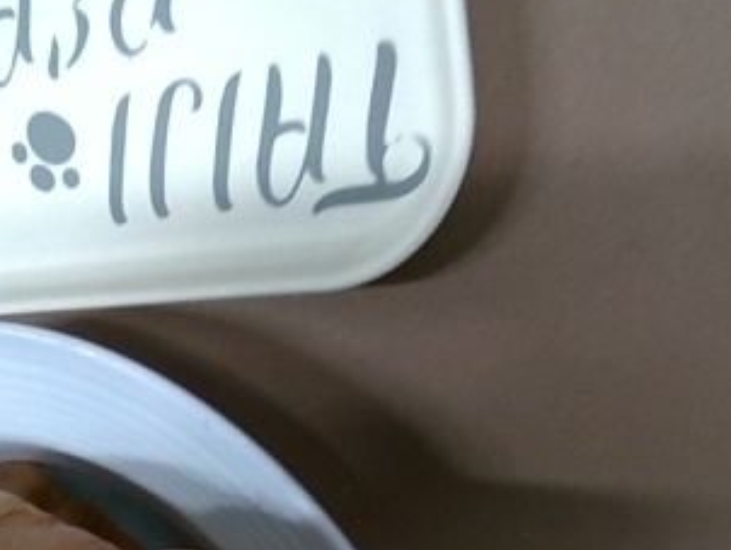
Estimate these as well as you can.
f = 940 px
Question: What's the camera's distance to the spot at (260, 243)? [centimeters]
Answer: From where the picture was taken, the spot at (260, 243) is about 21.3 cm away.

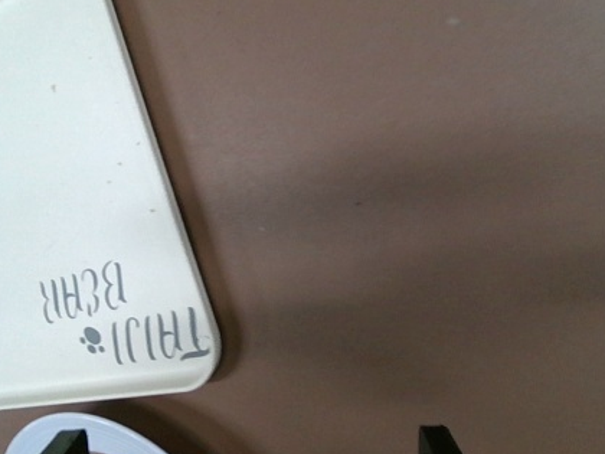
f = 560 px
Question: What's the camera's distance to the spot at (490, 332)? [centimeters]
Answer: From where the picture was taken, the spot at (490, 332) is about 25.8 cm away.

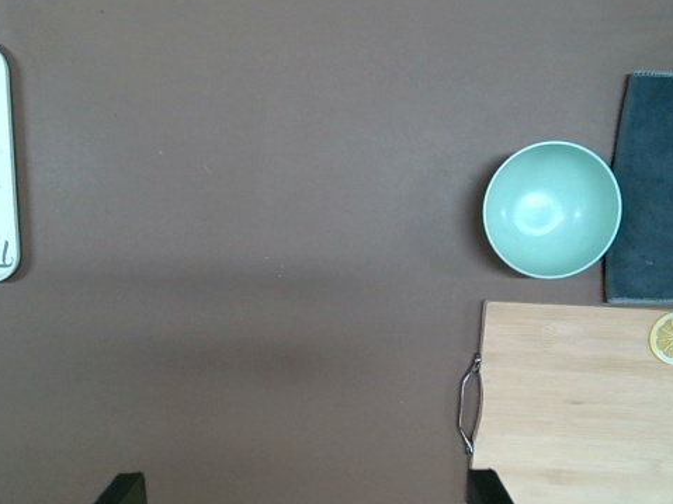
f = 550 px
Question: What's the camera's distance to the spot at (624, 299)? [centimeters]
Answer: From where the picture was taken, the spot at (624, 299) is about 57.2 cm away.

